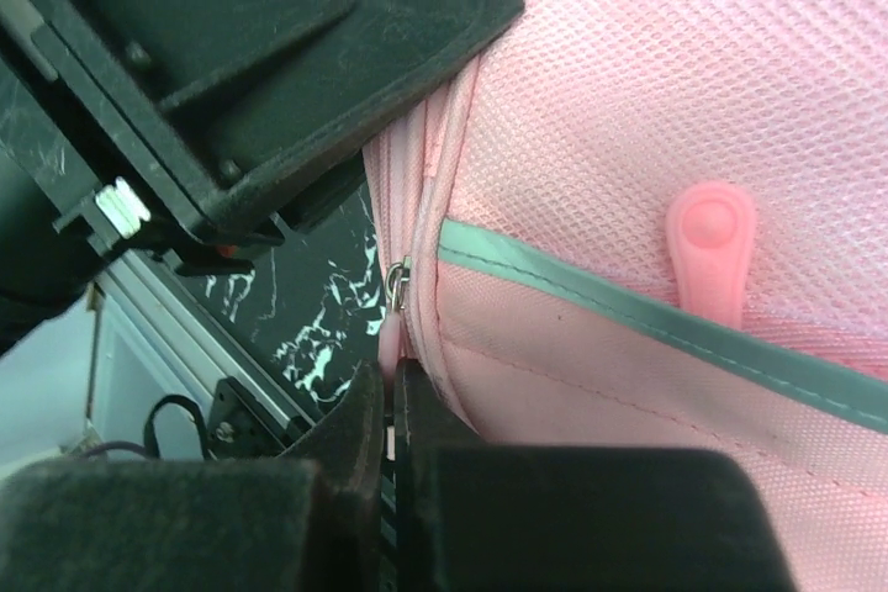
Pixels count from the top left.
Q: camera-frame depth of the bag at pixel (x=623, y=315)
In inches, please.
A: 4.6 in.
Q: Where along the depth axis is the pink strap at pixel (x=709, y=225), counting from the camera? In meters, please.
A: 0.105 m.
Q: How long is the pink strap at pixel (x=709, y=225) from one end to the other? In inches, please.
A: 1.0 in.
